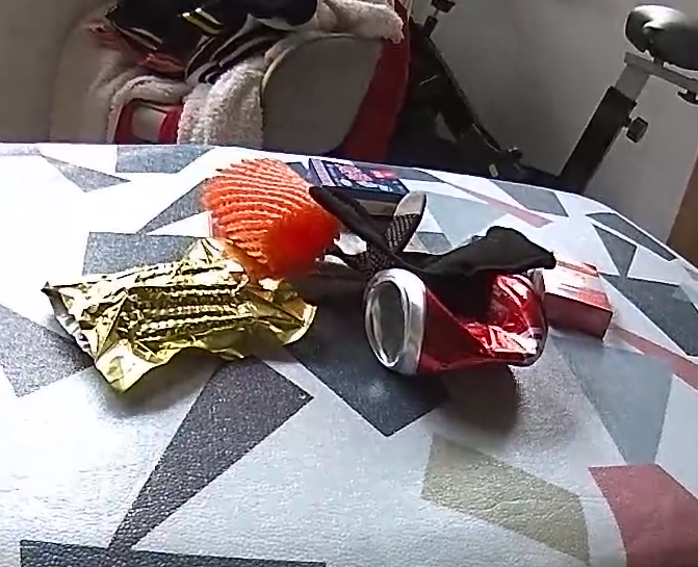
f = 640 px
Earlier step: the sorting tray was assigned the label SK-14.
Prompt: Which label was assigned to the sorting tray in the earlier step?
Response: The label SK-14

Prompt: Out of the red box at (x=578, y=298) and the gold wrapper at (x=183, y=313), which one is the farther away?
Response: The red box

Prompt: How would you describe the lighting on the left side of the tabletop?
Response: Bright, with some glare

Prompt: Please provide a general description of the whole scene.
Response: Several items are gathered on a table covered with a geometric-patterned cloth, including a crumpled gold wrapper, a dented red can, an orange ribbed object, a piece of black material and small boxes. Behind the table are a chair draped with fabric and what appears to be part of an exercise bike.

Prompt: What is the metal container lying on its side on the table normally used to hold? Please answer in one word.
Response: Beverages

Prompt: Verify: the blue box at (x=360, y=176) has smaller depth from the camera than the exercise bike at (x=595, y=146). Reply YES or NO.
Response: YES

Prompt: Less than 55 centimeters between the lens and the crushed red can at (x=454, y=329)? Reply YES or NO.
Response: YES

